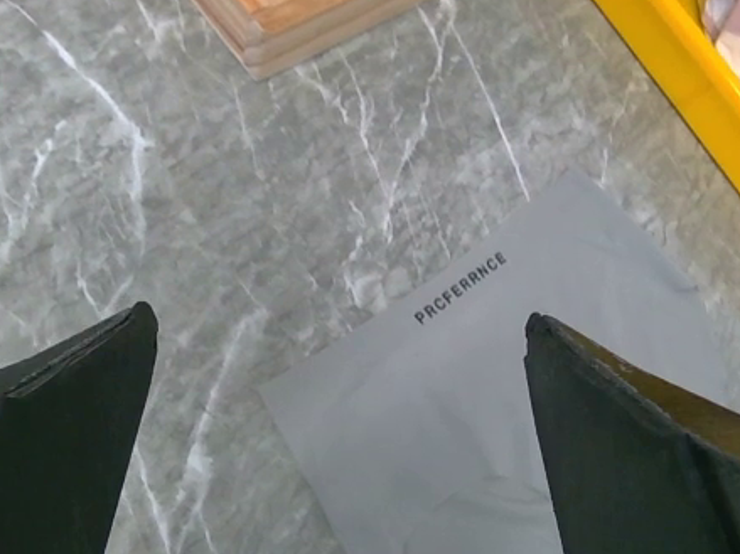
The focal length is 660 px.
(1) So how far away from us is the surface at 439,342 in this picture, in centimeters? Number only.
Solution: 41.0
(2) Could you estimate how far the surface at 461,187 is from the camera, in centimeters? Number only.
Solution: 45.3
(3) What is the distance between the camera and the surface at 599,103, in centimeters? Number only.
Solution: 51.5
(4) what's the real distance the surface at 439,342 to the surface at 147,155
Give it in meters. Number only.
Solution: 0.212
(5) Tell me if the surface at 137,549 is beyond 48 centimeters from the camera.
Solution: No.
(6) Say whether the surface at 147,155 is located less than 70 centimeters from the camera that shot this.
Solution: Yes.
